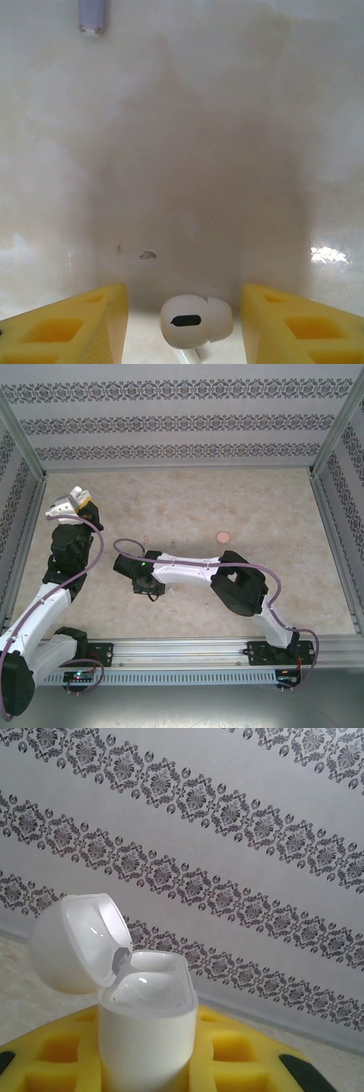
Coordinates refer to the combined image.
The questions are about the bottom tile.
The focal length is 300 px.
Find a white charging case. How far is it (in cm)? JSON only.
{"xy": [148, 1032], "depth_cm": 5.7}
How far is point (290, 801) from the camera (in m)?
0.459
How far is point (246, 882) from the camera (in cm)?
51.9
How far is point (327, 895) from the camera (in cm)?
52.2
